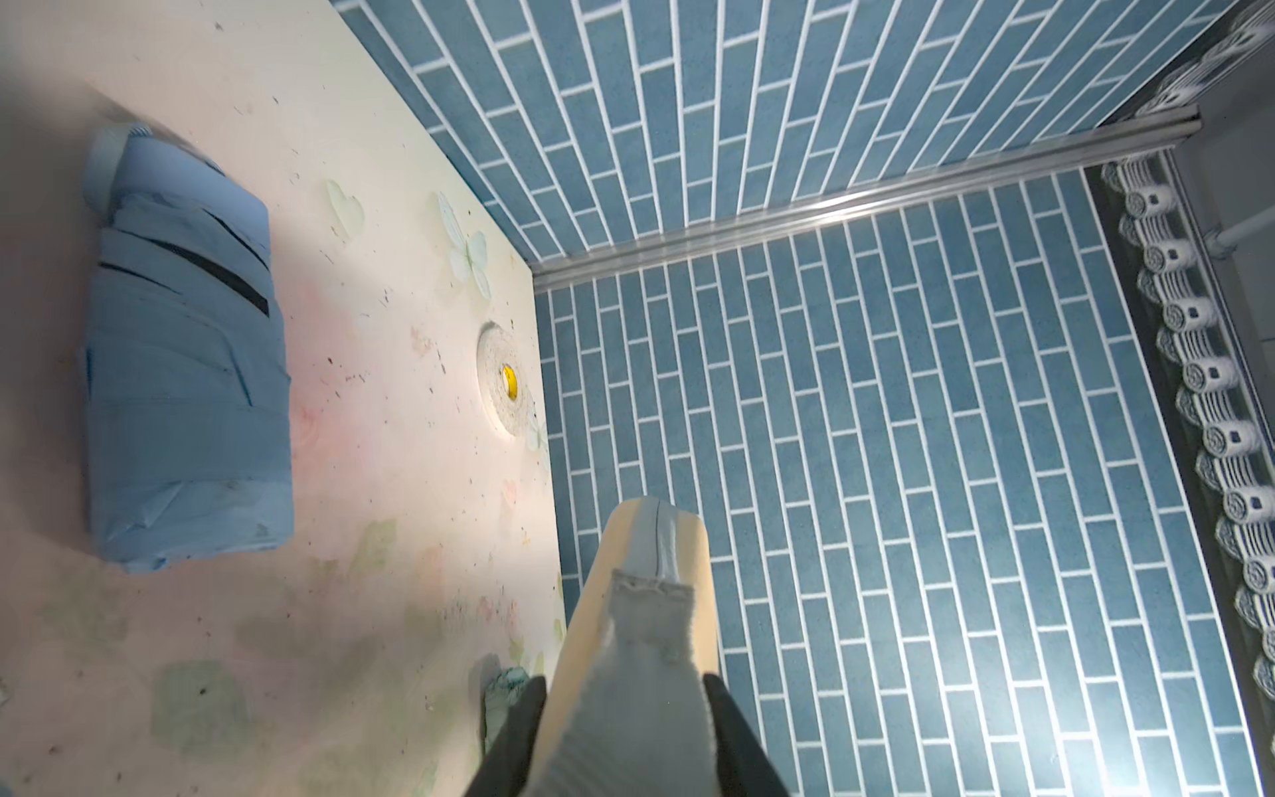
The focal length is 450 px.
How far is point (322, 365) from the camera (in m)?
0.271
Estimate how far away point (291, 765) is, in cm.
21.7
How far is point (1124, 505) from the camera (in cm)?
59.1
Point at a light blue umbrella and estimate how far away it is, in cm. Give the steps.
Location: (186, 359)
Opposite edges: (181, 146), (191, 558)
Size in pixels = √((191 - 181)² + (558 - 146)²) = 412 px
Real size ≈ 15.9 cm
Distance = focal length × real size / size in pixels = 450 × 15.9 / 412 = 17.4 cm
